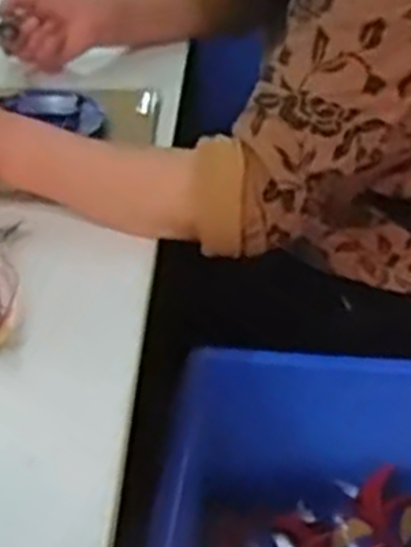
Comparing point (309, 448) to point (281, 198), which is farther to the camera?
point (309, 448)

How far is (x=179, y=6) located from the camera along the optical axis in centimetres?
103.3

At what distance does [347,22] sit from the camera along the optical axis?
69.6 centimetres

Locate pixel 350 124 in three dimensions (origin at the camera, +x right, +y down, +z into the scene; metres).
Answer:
(0.108, -0.110, 0.714)

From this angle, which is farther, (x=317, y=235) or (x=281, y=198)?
(x=317, y=235)

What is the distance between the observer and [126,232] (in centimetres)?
75.6

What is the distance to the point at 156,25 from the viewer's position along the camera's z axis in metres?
1.030

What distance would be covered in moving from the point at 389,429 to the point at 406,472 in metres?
0.052

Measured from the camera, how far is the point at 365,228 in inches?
34.75

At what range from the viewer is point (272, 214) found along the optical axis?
72.0 cm

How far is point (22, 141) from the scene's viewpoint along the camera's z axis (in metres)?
0.728

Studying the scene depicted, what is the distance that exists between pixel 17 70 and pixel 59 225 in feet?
0.996

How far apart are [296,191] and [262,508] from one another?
1.149 feet

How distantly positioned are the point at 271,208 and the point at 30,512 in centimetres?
30.2

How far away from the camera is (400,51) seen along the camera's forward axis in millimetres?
708

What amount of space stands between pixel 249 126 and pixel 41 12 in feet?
1.181

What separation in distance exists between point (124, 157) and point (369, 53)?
19.7 centimetres

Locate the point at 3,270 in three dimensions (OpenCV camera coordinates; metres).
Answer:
(-0.151, -0.002, 0.684)

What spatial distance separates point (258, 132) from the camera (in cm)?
71.6

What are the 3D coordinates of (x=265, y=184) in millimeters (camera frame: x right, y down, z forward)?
(45, -66, 712)
